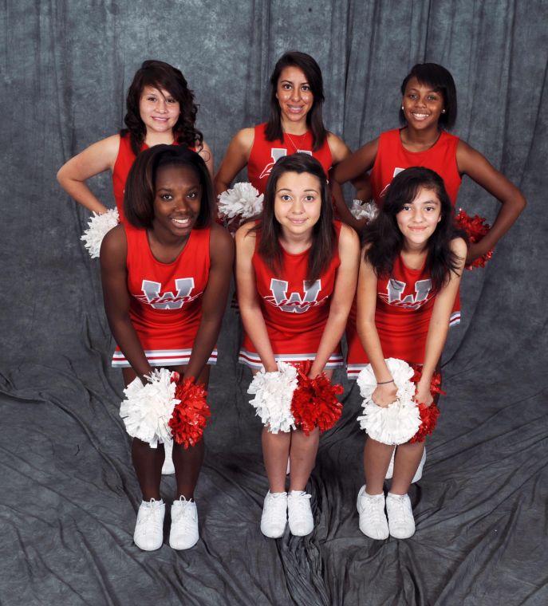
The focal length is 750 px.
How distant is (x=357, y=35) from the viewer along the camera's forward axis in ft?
14.5

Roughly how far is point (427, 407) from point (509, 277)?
216 cm

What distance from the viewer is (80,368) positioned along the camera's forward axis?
4.30 metres

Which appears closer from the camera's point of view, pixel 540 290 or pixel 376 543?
pixel 376 543

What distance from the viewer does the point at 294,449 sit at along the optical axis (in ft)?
9.54

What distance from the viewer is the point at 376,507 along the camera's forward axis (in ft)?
9.66

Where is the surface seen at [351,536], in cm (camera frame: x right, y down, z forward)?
(30, 91, 291)

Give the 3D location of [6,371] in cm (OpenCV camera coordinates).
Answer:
(-151, 39, 422)

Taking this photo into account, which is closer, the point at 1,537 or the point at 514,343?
the point at 1,537

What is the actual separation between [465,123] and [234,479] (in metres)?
2.61

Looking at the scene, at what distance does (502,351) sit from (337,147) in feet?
6.30

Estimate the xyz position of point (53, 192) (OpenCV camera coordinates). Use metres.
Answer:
(-1.37, -0.69, 4.64)

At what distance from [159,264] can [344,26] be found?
2422 mm

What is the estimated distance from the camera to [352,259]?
2.73 meters

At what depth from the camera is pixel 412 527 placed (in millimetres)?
2910

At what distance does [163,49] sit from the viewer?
4441 mm

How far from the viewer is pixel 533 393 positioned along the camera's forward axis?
13.6ft

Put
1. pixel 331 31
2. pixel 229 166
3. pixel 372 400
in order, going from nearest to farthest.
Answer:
1. pixel 372 400
2. pixel 229 166
3. pixel 331 31

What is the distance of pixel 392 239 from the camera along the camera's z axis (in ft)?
8.89

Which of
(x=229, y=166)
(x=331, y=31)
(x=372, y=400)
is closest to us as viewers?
(x=372, y=400)

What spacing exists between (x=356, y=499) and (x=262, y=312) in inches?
35.7

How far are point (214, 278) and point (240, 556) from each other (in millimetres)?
1042
